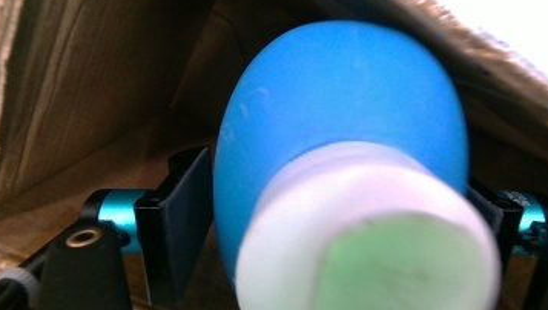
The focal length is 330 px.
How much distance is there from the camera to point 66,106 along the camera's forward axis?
0.10m

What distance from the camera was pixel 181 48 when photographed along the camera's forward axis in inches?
7.67

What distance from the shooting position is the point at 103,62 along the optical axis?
4.30 inches

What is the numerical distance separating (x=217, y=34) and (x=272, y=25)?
0.04 m

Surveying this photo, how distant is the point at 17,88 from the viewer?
7.4cm

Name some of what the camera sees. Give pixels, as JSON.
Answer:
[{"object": "white cap", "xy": [369, 238]}]

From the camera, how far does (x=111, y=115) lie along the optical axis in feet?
0.44

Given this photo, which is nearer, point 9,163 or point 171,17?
point 9,163

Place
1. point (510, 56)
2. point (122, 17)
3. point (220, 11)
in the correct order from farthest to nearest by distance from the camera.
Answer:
1. point (220, 11)
2. point (122, 17)
3. point (510, 56)

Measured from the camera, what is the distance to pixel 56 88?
0.292 ft

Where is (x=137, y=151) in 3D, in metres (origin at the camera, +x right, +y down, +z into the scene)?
(-0.063, -0.002, 0.155)

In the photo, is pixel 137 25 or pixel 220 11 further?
pixel 220 11

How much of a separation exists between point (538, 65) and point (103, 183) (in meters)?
0.13

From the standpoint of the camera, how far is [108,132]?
0.456ft

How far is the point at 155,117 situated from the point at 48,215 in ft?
0.39

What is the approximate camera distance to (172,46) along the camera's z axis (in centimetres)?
17.7

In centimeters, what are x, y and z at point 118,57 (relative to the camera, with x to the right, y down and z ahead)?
(-5.5, -3.4, 12.0)

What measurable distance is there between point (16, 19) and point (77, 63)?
3.0 cm
